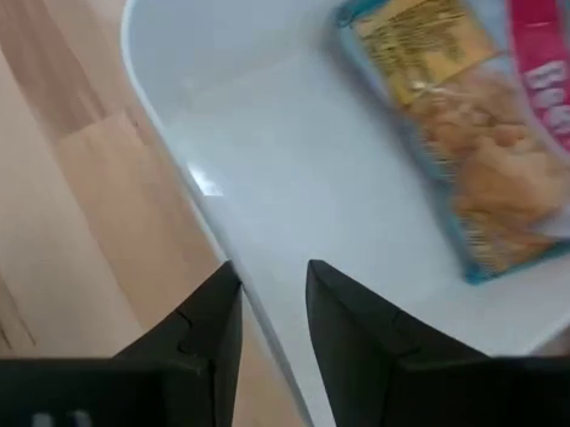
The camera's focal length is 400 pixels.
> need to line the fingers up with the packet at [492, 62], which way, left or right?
right
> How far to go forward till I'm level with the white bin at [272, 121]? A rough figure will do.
~9 centimeters
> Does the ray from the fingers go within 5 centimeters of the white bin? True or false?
true
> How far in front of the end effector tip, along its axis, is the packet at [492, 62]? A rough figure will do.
~8 centimeters
